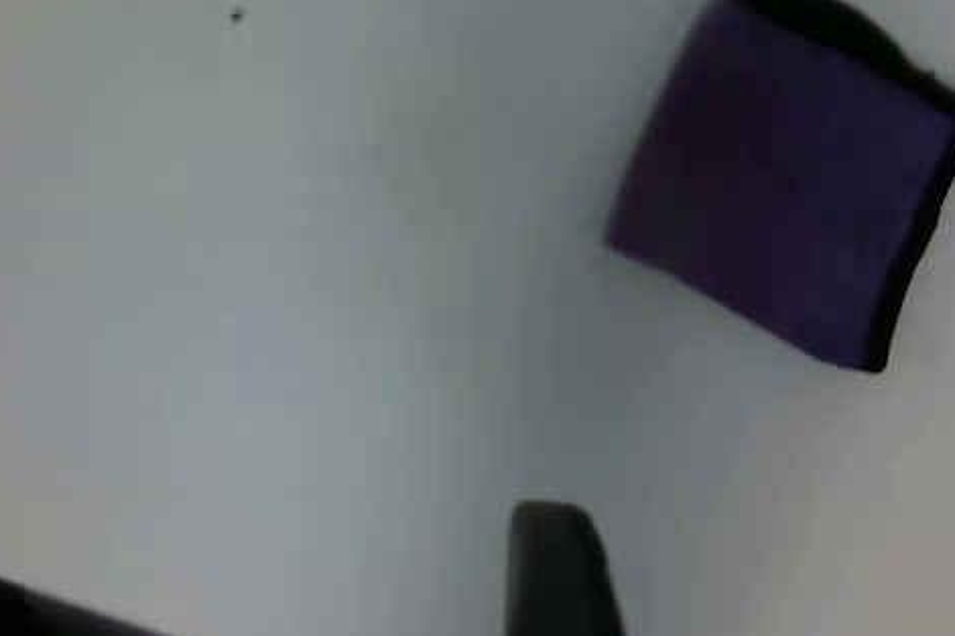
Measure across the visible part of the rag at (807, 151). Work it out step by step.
Physical span ≈ 11.7 cm
Opposite edges: (736, 311), (867, 18)
Span in the image = sqrt((867 - 736)^2 + (311 - 18)^2) = 321 px
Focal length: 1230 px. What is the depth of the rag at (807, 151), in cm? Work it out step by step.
Depth = focal length * physical span / span in the image = 1230 * 11.7 / 321 = 44.8 cm
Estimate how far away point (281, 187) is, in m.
0.464
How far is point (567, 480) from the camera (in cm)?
48.7
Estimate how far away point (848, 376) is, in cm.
47.9
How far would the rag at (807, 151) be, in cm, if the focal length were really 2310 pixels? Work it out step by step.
Depth = focal length * physical span / span in the image = 2310 * 11.7 / 321 = 84.2 cm
